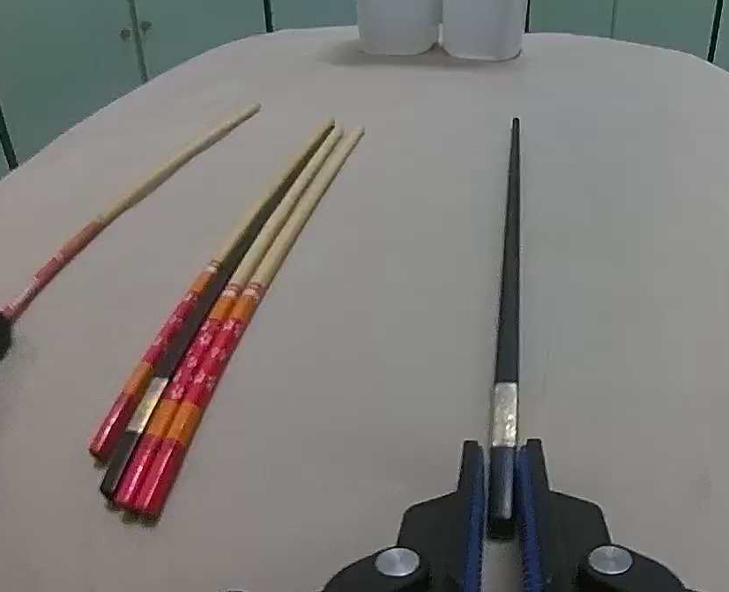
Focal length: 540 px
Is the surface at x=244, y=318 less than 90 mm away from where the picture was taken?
No.
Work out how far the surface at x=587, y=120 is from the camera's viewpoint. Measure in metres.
The surface at x=587, y=120 sits about 0.294 m away.
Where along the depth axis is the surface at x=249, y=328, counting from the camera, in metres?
The camera is 0.179 m from the surface at x=249, y=328.
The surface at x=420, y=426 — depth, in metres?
It's about 0.138 m away.
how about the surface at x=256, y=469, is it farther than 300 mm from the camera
No.
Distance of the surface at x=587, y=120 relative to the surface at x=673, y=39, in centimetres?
The distance is about 209.6 cm.
